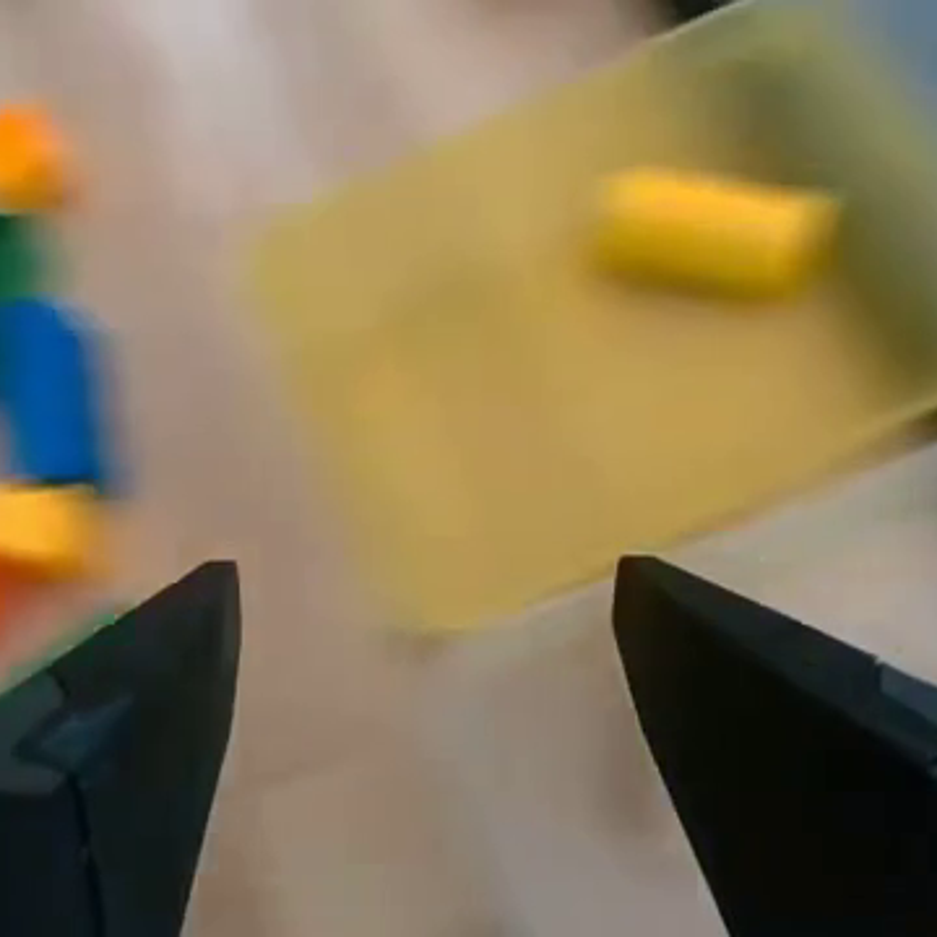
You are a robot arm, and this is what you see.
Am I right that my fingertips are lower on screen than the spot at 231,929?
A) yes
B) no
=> B)
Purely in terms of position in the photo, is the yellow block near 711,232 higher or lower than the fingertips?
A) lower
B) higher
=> B)
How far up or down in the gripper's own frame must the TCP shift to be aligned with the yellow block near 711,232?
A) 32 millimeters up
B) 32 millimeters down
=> A)
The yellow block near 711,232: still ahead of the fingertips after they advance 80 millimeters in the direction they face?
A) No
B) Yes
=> B)
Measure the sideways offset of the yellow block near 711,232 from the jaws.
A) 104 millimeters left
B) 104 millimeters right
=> B)
